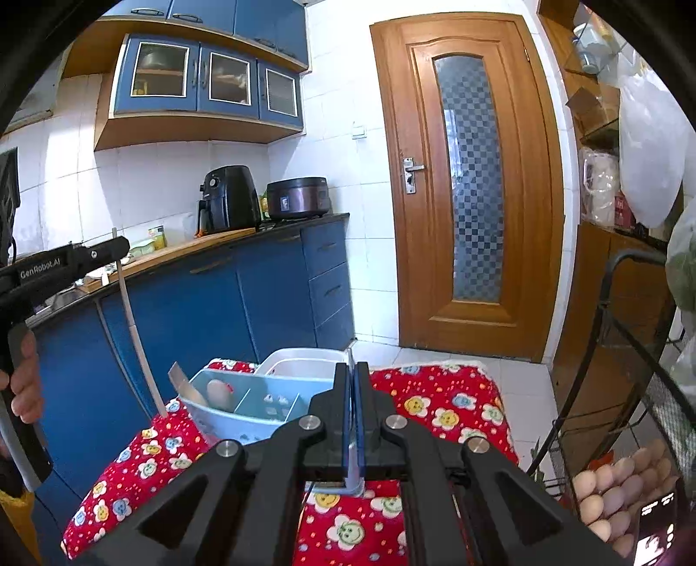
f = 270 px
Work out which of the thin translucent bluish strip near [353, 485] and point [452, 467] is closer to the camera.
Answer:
point [452, 467]
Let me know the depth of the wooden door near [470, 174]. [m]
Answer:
1.050 meters
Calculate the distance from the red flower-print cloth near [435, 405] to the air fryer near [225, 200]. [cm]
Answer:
99.7 centimeters
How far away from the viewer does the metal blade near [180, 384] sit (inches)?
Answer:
9.5 inches
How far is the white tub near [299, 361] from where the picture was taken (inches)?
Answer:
16.5 inches
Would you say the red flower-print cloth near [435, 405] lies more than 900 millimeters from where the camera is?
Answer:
no
